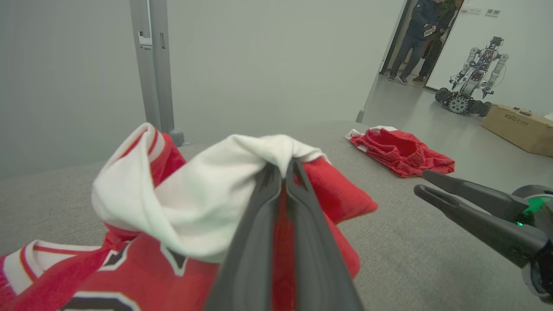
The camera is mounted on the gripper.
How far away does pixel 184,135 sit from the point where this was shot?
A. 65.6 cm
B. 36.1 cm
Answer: A. 65.6 cm
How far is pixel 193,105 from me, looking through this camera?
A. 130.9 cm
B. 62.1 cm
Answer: B. 62.1 cm
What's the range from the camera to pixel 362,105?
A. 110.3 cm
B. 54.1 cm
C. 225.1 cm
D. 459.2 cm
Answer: A. 110.3 cm
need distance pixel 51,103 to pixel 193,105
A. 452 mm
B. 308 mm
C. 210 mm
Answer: B. 308 mm
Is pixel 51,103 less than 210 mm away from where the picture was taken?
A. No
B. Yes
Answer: A. No
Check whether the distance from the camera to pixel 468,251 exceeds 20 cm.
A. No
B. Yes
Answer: B. Yes
